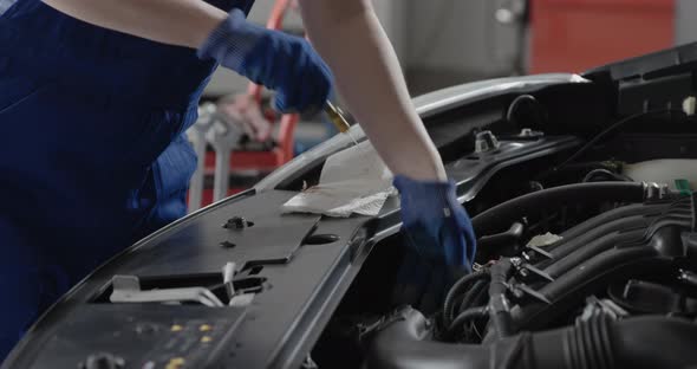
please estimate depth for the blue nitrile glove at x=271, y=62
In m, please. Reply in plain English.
The camera is 1.64 m from the blue nitrile glove at x=271, y=62.
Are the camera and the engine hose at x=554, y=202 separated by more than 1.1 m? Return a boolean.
True
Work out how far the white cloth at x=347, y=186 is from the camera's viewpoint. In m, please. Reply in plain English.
The camera is 1.85 m from the white cloth at x=347, y=186.
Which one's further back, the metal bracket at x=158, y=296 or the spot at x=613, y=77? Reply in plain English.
The spot at x=613, y=77 is farther.
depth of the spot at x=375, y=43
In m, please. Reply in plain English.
It's 1.76 m away.
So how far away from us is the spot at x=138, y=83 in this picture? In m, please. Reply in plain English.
About 1.84 m from the camera.
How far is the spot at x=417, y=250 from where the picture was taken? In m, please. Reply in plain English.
That's 1.74 m.
